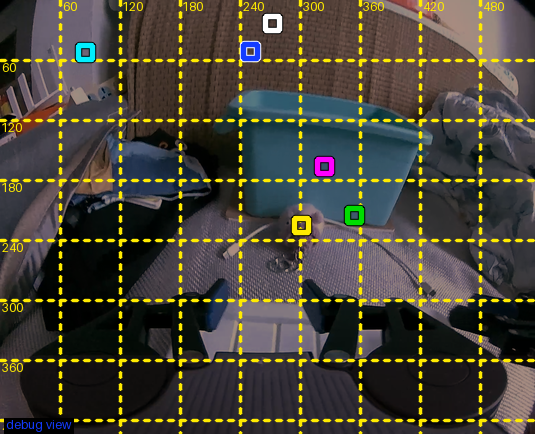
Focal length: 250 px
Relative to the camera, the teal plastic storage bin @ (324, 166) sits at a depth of 29.1 centimetres.
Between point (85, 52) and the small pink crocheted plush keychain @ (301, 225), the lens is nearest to the small pink crocheted plush keychain @ (301, 225).
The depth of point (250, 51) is 41.3 centimetres.
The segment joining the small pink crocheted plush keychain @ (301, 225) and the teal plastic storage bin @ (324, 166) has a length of 7.9 centimetres.
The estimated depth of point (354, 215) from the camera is 33.8 centimetres.
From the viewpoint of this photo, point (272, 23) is 38.4 centimetres away.
